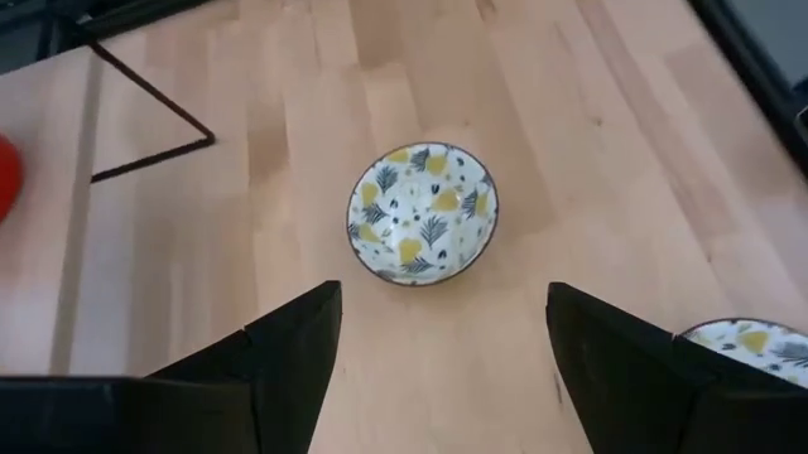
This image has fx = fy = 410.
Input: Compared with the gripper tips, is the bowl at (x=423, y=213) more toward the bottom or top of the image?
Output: top
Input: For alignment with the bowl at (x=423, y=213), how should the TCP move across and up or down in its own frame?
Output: right: 0.3 centimetres and down: 5.5 centimetres
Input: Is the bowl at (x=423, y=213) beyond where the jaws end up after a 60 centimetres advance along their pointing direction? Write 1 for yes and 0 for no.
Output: 0
